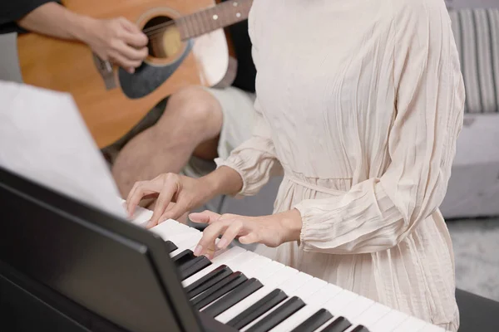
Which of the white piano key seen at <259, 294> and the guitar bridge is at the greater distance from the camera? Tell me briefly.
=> The guitar bridge is farther.
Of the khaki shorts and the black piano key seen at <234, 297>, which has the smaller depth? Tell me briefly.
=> The black piano key is nearer.
